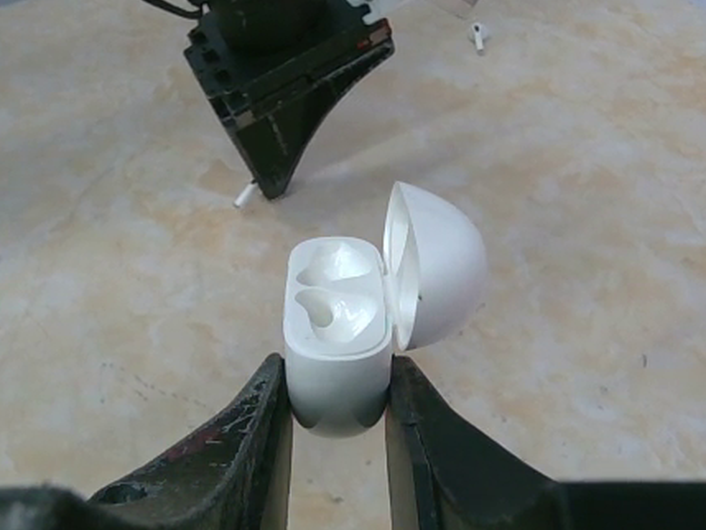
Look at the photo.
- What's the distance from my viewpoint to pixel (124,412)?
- roughly 31.5 cm
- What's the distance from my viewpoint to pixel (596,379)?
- roughly 32.3 cm
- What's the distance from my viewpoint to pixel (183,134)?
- roughly 45.9 cm
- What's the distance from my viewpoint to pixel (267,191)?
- roughly 39.6 cm
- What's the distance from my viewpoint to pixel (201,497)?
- roughly 7.2 cm
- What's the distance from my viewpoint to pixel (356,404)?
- roughly 12.0 cm
